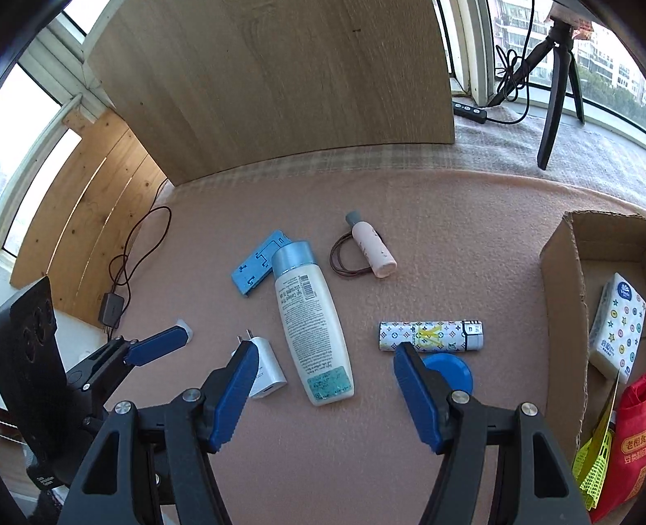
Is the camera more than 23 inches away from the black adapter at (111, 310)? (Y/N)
N

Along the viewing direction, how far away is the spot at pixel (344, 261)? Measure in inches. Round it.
9

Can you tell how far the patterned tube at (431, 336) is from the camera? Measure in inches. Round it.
7

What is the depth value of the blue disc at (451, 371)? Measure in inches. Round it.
6

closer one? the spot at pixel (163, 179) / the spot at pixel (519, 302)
spot at pixel (519, 302)

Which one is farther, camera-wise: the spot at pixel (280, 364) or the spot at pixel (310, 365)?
spot at pixel (280, 364)

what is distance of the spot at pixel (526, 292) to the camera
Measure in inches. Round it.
6

